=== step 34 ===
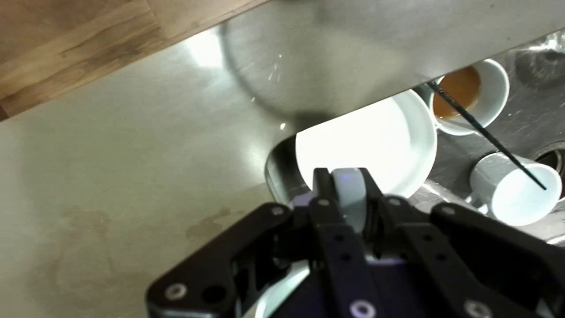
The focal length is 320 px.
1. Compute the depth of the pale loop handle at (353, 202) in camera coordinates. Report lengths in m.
0.139
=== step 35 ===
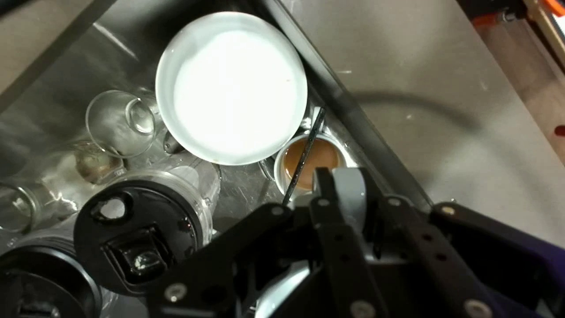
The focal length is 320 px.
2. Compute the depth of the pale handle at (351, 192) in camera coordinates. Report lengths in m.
0.142
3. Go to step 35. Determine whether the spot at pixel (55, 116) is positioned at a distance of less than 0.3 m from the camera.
No.
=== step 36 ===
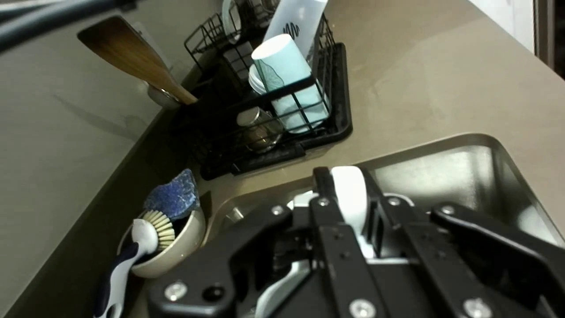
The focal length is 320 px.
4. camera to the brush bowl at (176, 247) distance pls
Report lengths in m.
0.429
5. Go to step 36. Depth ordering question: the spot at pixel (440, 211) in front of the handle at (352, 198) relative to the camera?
Yes.
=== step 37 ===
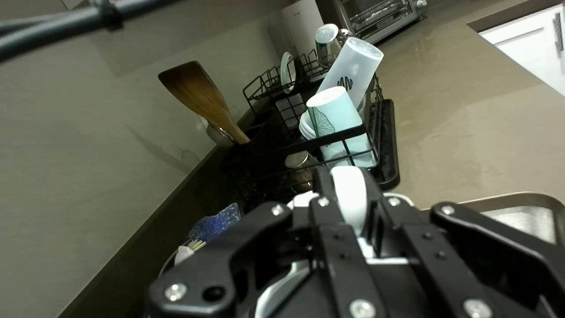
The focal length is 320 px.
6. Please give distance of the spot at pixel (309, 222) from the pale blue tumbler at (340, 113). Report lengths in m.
0.391
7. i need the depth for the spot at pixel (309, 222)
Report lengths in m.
0.121
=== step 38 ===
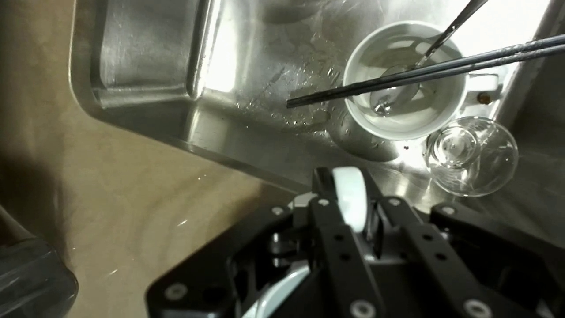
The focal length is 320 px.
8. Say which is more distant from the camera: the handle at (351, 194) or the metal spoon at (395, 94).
metal spoon
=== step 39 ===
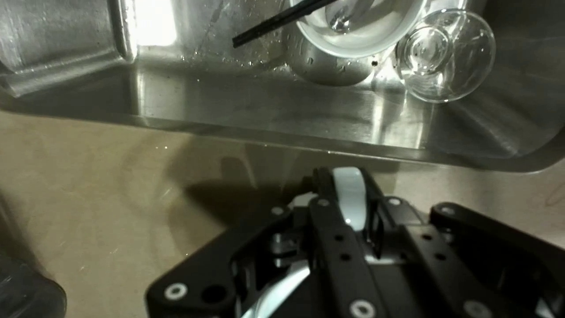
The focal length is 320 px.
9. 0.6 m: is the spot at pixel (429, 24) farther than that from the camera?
No.
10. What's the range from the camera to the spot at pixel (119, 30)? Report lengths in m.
0.357
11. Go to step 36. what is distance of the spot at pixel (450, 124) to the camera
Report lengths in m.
0.416
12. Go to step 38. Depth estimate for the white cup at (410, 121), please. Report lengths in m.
0.356
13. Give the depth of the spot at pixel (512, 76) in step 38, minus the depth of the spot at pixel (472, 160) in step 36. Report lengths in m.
-0.072
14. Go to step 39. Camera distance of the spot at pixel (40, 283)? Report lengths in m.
0.283
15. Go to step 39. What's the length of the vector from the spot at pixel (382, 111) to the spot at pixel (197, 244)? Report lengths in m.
0.213
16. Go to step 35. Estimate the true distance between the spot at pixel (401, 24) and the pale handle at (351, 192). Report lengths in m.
0.149
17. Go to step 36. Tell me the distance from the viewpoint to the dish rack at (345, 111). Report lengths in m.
0.541
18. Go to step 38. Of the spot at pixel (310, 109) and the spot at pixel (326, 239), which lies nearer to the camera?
spot at pixel (326, 239)
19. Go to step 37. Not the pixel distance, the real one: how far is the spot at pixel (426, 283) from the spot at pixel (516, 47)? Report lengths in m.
1.334
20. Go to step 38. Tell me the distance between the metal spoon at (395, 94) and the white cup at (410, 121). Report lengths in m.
0.034
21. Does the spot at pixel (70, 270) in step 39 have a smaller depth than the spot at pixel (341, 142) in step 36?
Yes.
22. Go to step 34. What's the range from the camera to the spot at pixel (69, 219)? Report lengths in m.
0.281
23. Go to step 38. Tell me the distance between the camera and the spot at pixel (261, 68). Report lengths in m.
0.411
